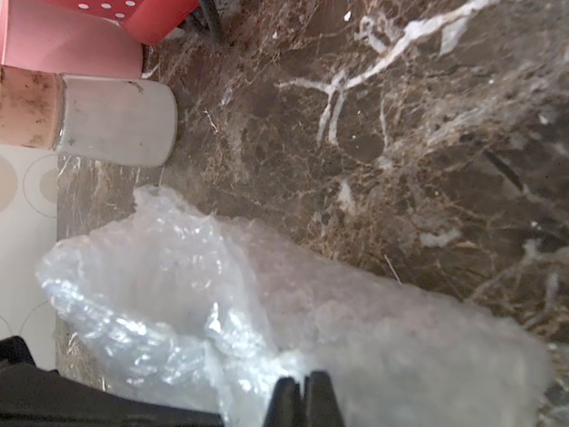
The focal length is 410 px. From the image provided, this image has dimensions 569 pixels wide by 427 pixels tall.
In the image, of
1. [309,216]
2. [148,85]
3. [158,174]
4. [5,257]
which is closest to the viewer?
[309,216]

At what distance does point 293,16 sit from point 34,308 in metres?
0.640

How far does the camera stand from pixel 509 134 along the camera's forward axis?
12.4cm

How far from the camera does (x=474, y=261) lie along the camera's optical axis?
0.135 metres

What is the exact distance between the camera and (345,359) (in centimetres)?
10.3

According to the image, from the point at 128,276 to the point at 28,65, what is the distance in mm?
269

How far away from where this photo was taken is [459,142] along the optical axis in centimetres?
13.7

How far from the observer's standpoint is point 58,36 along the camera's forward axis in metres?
0.316

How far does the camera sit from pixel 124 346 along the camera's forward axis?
124 millimetres

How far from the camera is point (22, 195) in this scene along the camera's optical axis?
675 mm

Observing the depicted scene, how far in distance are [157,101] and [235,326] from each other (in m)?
0.230

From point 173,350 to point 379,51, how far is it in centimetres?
12.9

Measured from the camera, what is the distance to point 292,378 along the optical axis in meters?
0.095

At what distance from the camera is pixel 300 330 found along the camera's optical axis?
111 millimetres

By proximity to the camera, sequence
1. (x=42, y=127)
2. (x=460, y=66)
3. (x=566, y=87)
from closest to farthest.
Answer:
(x=566, y=87), (x=460, y=66), (x=42, y=127)

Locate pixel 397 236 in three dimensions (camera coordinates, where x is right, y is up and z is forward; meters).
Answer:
(0.044, -0.008, 0.158)

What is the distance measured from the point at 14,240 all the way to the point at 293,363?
0.694m

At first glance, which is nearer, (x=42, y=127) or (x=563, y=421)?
(x=563, y=421)

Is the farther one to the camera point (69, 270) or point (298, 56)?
point (298, 56)

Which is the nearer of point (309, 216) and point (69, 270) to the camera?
point (69, 270)

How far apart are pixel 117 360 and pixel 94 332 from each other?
0.011 meters

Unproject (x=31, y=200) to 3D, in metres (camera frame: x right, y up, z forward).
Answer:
(-0.409, 0.024, 0.681)

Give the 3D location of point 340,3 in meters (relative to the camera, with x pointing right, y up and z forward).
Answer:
(0.026, 0.091, 0.179)
